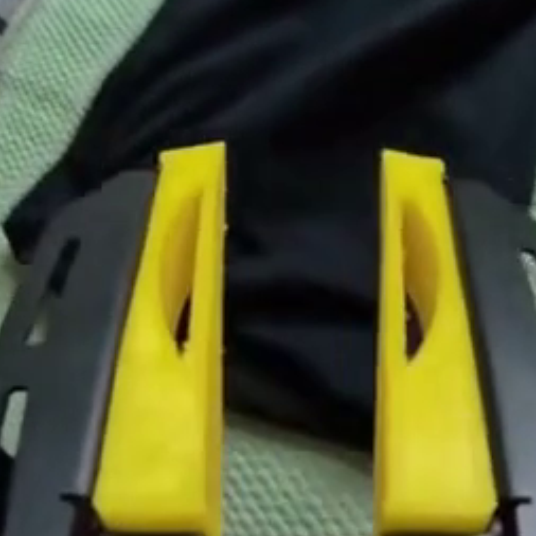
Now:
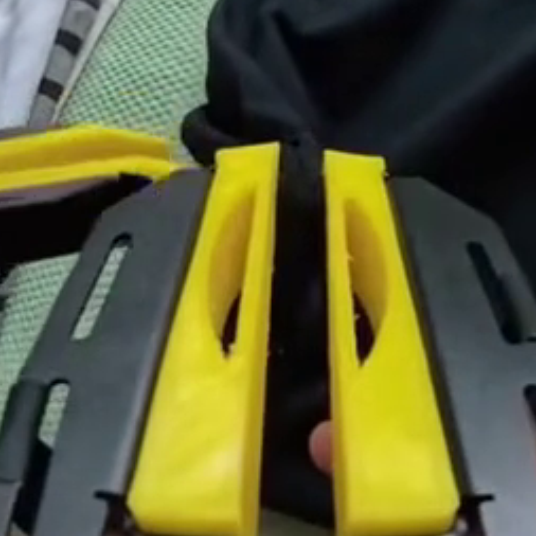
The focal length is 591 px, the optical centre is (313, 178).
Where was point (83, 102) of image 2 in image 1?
[26, 39]
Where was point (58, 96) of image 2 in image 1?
[3, 31]
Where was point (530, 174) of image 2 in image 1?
[399, 125]
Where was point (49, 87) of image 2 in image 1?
out of view
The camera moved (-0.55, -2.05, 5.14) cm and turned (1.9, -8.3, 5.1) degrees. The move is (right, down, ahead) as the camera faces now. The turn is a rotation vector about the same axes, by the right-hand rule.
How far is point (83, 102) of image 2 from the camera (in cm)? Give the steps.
Same point in image 1: (26, 39)
Lens distortion: too large to triangulate
Depth by eye: about 38.3 cm
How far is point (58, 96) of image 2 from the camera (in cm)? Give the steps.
Same point in image 1: (3, 31)
Lens distortion: too large to triangulate
Depth by eye: about 37.4 cm
